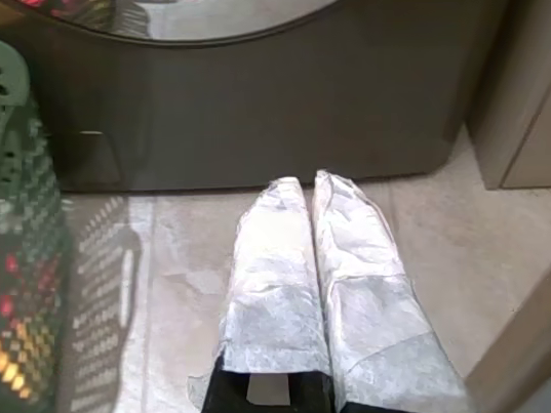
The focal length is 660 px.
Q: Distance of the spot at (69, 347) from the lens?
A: 32.4 inches
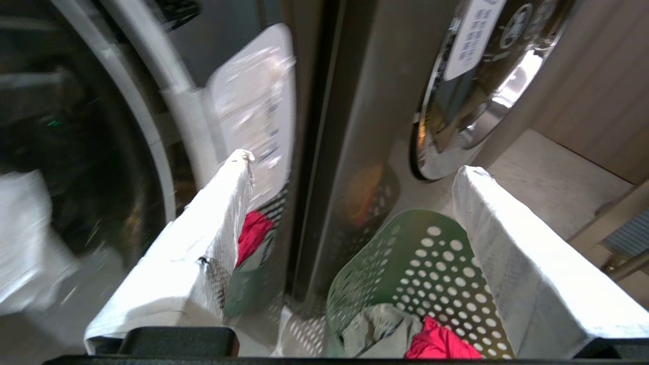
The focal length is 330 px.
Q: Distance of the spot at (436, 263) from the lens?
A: 20.6 inches
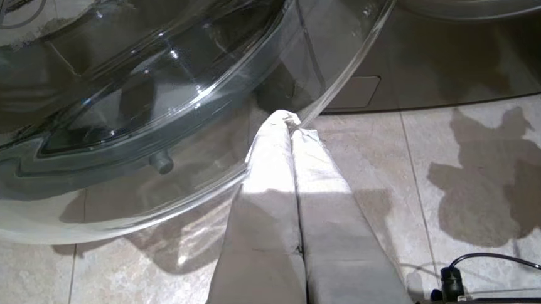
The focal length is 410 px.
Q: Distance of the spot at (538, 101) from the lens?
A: 36.5 inches
